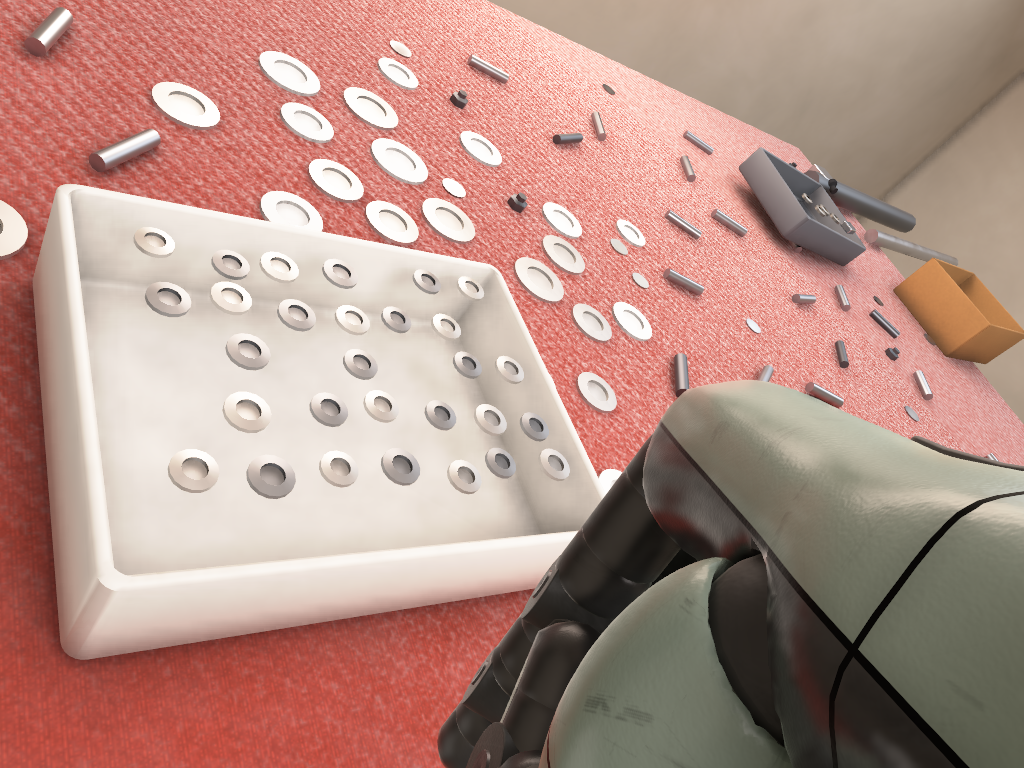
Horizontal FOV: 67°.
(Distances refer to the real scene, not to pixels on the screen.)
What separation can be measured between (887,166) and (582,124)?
2222 millimetres

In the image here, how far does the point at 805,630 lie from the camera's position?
0.071 metres

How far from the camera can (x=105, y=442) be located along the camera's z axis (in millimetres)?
487

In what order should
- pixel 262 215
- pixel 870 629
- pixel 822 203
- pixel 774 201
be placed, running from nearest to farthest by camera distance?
pixel 870 629 < pixel 262 215 < pixel 774 201 < pixel 822 203

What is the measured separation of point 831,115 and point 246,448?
2654mm

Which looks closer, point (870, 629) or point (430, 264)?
point (870, 629)

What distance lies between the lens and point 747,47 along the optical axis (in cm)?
225.9

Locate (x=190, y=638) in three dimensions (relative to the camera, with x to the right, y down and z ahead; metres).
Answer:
(-0.181, 0.143, 0.438)

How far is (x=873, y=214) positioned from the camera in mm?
2058

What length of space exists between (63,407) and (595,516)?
0.389 metres

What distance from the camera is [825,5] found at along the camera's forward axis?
2235mm

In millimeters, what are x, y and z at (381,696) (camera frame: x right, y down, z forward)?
(-83, 199, 495)

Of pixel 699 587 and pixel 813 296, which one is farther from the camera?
pixel 813 296

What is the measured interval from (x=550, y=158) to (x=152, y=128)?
0.609 m

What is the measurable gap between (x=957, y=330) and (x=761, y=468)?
1849mm

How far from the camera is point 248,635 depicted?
471mm

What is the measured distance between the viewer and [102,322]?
0.540 metres

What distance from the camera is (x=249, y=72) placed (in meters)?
0.853

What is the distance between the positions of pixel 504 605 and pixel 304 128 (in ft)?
1.807

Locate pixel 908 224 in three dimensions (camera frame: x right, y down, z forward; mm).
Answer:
(1113, -448, 2181)

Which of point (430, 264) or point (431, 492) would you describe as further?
point (430, 264)

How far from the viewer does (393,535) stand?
567 mm

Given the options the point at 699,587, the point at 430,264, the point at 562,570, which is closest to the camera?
the point at 699,587
